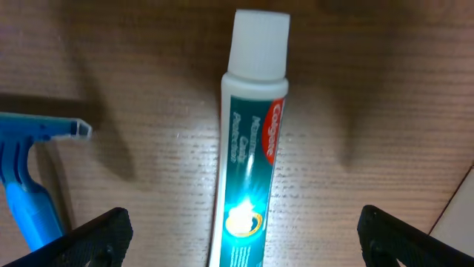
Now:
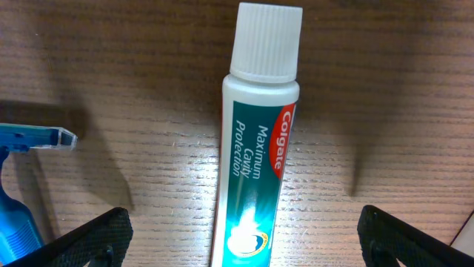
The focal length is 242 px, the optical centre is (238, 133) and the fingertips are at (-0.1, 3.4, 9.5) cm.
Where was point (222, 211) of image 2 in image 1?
[221, 196]
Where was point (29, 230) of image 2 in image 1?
[49, 212]
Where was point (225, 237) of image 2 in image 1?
[223, 220]
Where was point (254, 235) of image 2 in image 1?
[249, 216]
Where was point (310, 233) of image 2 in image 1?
[303, 217]
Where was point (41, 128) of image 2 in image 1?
[62, 120]
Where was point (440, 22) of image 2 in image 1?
[414, 27]
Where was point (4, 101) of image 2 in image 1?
[30, 97]
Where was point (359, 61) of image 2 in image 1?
[343, 61]
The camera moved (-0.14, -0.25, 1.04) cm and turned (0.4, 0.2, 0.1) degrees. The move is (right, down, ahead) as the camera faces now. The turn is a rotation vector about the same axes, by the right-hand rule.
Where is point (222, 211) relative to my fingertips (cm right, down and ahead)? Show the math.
Match in image 1: (221, 196)
Lens distortion: small, but there's too little parallax to triangulate reliably
Depth by eye ~ 8.3 cm
Right of the camera = (x - centre x) * depth / focal length = (222 - 238) * 8.3 / 242 = -0.5 cm
Down from the camera = (y - centre y) * depth / focal length = (211 - 133) * 8.3 / 242 = 2.7 cm
Offset = (right, down, depth) - fingertips = (-0.5, 2.7, 8.3) - (-0.1, 3.4, 9.5) = (-0.4, -0.7, -1.2) cm
Between the fingers? maybe
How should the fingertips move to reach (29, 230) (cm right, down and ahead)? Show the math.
Match in image 1: (49, 212)
Lens distortion: small
Corrected for the turn = (49, 212) rotated by (-0.4, -0.2, -0.1) degrees = (47, 214)
Disparity in x = 47 - 29 = 18 px
Pixels from centre = 47 - 238 = -191 px
Depth = (focal length * move right - pixels from centre * move ahead) / disparity = (242 * (-0.14) - (-191) * 1.04) / 18 = (-33.88 - (-198.64)) / 18 = 164.76 / 18 = 9.2 cm
Right of the camera ~ -8.1 cm
Down from the camera ~ 3.7 cm
Offset = (right, down, depth) - fingertips = (-8.1, 3.7, 9.2) - (-0.1, 3.4, 9.5) = (-8.0, 0.3, -0.3) cm
Between the fingers? no
